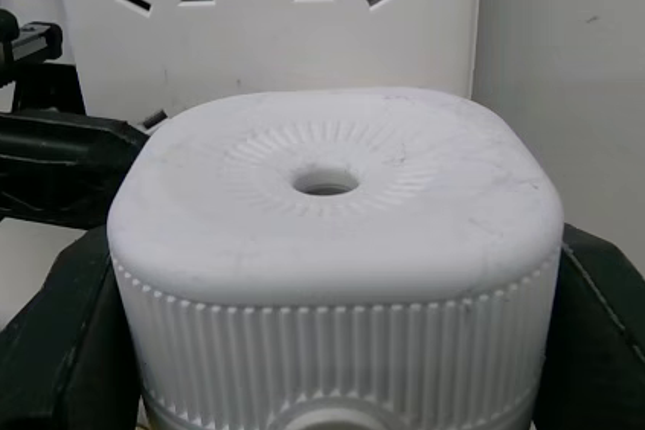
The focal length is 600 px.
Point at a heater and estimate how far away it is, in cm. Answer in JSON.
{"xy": [333, 305], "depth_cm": 6.1}
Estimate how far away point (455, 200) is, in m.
0.071
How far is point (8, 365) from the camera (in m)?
0.062
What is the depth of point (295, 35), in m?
0.118
